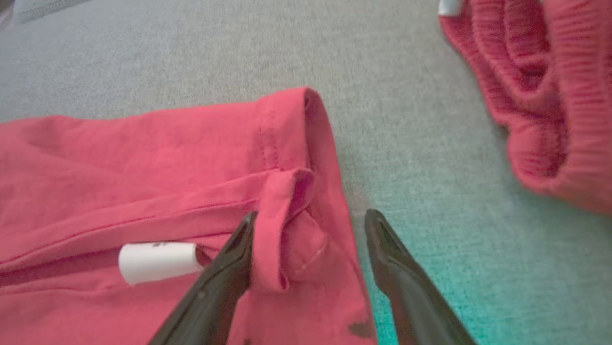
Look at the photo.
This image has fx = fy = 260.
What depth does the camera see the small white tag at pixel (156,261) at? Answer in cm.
Its depth is about 8.6 cm.
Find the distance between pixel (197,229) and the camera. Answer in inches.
The camera is 3.8 in from pixel (197,229).
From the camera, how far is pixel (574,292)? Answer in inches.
Estimated at 3.2 in.
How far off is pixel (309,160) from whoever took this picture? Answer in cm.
10.6 cm or so.
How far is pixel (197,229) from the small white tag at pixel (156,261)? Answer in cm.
Just about 1.7 cm.
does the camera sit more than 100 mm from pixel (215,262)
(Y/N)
N
